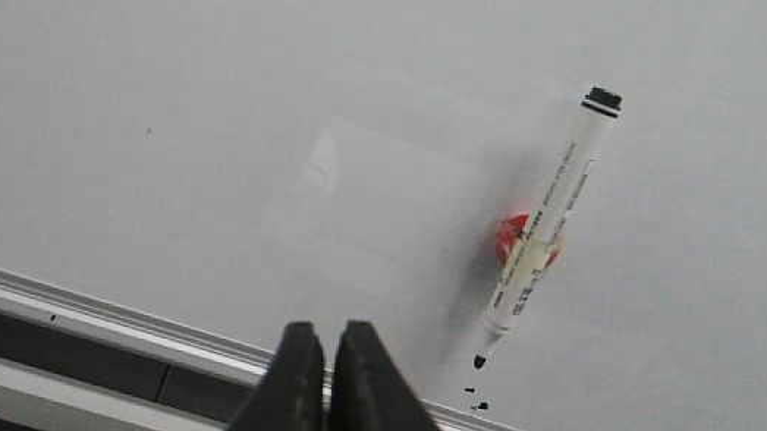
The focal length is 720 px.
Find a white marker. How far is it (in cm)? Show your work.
Location: (525, 267)
Edges: (478, 366), (608, 90)
Apparent size = sqrt((608 - 478)^2 + (366 - 90)^2) = 305 px
Physical size ≈ 13.4 cm
Depth = focal length * physical size / apparent size = 720 * 13.4 / 305 = 31.6 cm
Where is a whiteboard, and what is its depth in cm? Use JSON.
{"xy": [235, 94], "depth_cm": 30.7}
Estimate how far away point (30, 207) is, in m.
0.317
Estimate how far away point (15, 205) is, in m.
0.316
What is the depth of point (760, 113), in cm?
32.3
